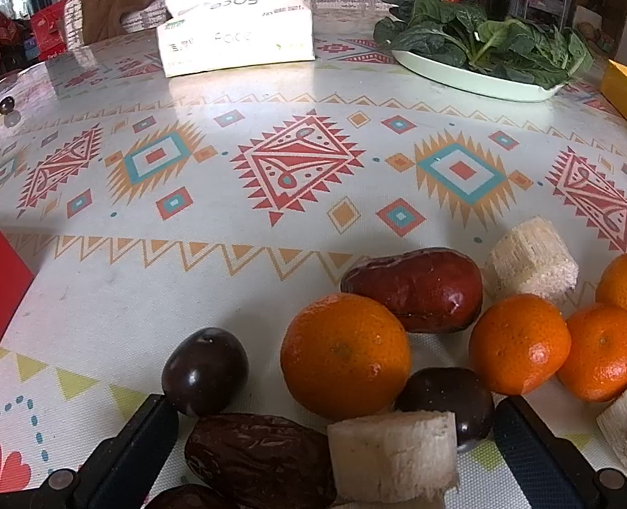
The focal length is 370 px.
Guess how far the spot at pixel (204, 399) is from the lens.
9.6 centimetres
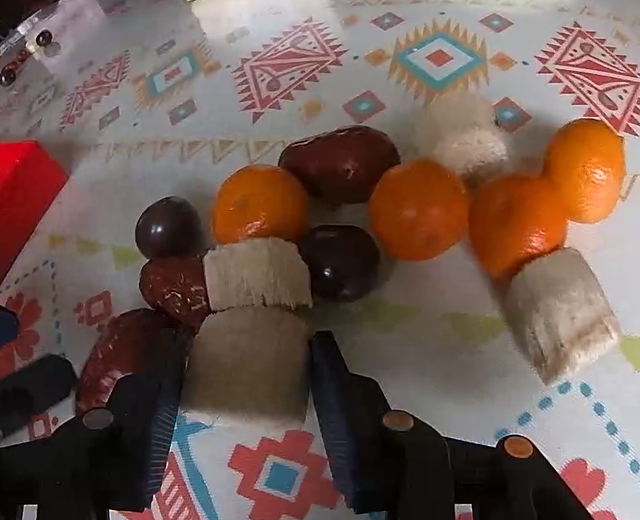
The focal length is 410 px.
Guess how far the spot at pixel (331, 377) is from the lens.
9.7 centimetres
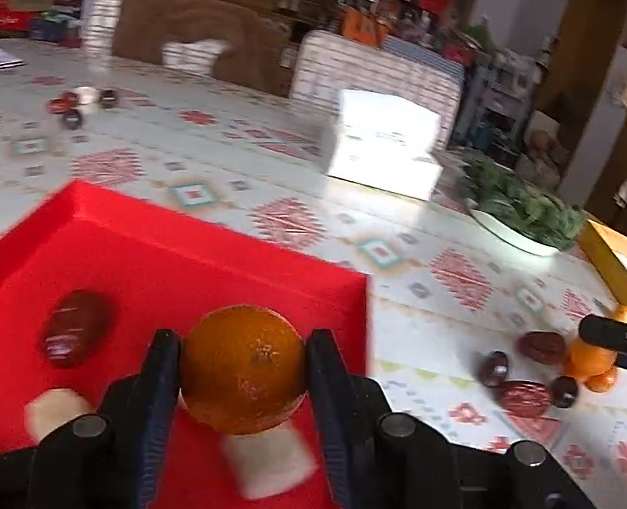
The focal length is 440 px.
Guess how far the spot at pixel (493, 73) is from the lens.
367.0 centimetres
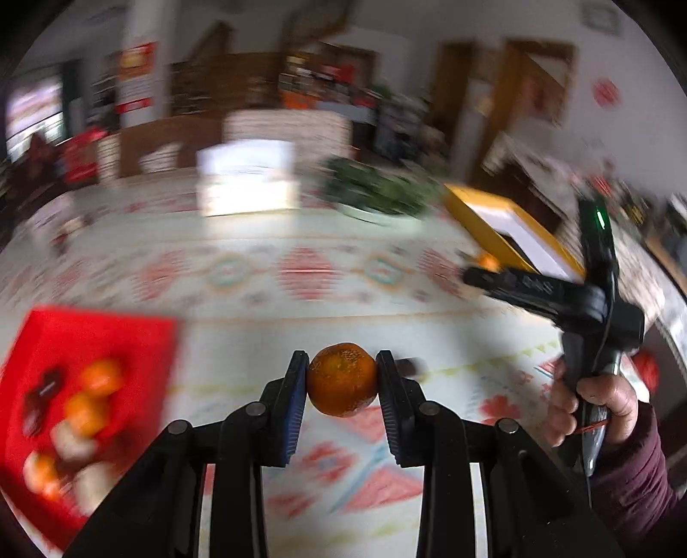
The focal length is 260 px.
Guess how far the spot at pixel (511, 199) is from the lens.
142.3 centimetres
